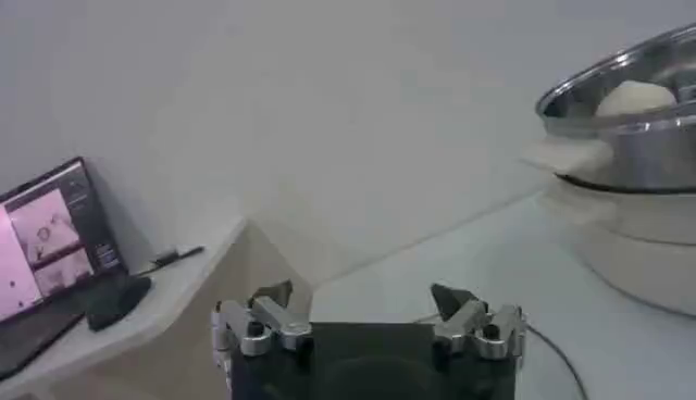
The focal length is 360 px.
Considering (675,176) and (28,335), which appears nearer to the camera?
(675,176)

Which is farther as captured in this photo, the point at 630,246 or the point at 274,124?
the point at 274,124

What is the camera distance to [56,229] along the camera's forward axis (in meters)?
0.681

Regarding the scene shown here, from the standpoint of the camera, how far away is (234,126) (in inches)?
26.19

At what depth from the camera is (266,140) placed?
67.3 centimetres

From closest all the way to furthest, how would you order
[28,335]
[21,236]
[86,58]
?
[28,335], [86,58], [21,236]

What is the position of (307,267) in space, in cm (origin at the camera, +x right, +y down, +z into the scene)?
(-8.1, 14.2, 75.6)

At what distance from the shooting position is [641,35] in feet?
1.976

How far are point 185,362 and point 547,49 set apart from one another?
0.976 meters

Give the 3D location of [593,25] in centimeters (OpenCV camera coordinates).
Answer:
(41.8, -29.5, 60.1)

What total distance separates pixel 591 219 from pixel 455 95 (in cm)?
37.0

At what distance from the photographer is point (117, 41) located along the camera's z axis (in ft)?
2.035

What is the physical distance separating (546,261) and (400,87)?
36.9 cm

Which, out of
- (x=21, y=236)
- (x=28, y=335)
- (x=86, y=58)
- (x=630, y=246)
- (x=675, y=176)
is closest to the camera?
(x=675, y=176)

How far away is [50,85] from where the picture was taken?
2.111ft

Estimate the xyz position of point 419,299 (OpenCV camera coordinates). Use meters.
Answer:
(0.117, 0.158, 0.570)

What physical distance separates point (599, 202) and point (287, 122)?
49.7 centimetres

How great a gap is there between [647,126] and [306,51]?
1.648ft

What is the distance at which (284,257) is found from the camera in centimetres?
75.0

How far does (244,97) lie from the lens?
648mm

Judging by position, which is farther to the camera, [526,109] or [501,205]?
[501,205]

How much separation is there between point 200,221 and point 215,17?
1.242 feet

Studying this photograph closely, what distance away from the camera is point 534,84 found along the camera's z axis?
2.091 ft
